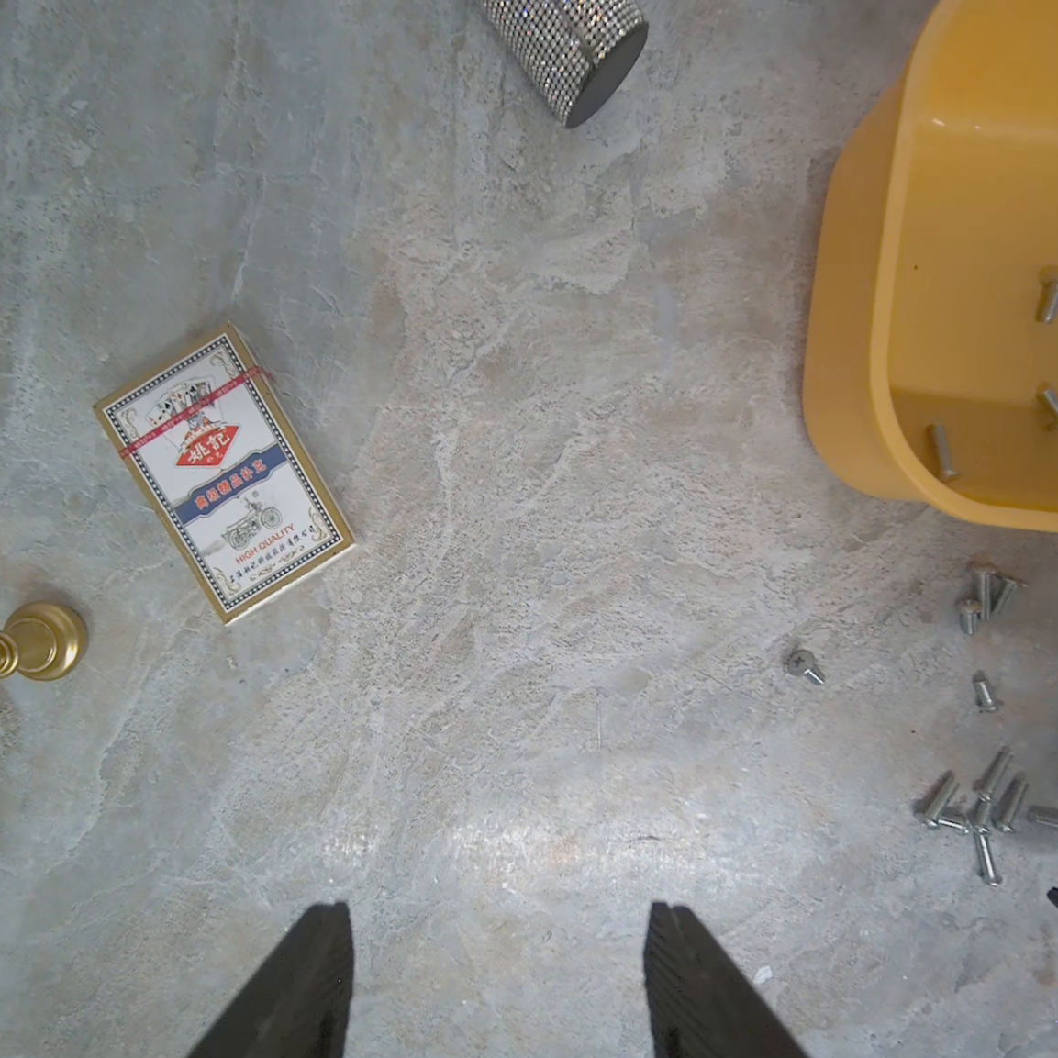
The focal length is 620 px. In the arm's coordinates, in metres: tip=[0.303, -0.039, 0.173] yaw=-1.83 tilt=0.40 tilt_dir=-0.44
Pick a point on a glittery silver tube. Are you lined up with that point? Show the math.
Glittery silver tube: pixel (573, 43)
Going straight down, the gripper lands at: (480, 669)
Offset right in the image ~ 0.029 m
Offset up in the image ~ 0.202 m
Image right, in the arm's axes = (cos(yaw), sin(yaw)) = (cos(-1.83), sin(-1.83)) = (-0.256, -0.967)
Image up, in the arm's axes = (-sin(yaw), cos(yaw)) = (0.967, -0.256)
Move = offset right * image right + offset up * image up = 0.029 * (-0.256, -0.967) + 0.202 * (0.967, -0.256) = (0.188, -0.080) m
Goal = tip + move = (0.303, -0.039) + (0.188, -0.080) = (0.491, -0.119) m
Length of the move = sqrt(0.188**2 + (-0.080)**2) = 0.204 m
Lined up (within 0.02 m)? 0.204 >= 0.02, so no
